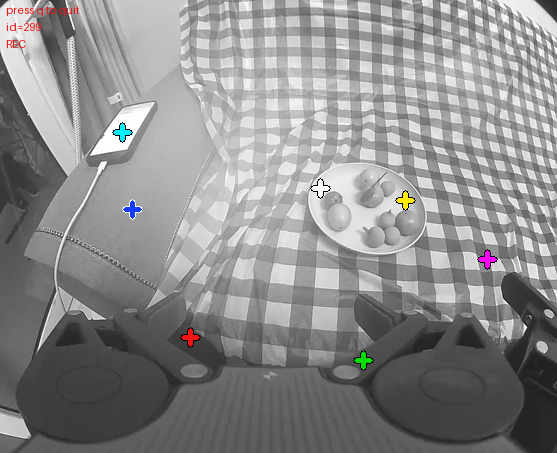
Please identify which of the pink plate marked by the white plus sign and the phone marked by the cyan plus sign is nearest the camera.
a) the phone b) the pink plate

a

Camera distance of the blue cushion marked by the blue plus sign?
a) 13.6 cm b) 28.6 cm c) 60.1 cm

b

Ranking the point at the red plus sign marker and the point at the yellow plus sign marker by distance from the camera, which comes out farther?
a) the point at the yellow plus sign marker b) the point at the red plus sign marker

a

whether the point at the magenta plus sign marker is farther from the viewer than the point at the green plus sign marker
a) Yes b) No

a

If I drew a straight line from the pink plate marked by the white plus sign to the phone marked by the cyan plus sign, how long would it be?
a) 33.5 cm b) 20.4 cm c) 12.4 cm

a

